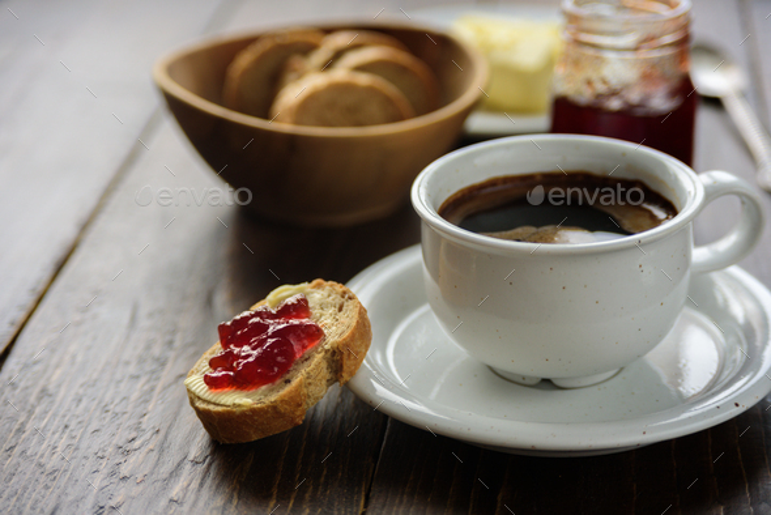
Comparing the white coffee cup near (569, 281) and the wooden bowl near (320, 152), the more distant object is the wooden bowl.
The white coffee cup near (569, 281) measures 81 mm across.
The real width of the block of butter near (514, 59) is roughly 61 mm.
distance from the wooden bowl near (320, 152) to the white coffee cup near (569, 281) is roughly 161 mm
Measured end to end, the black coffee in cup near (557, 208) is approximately 85 mm.
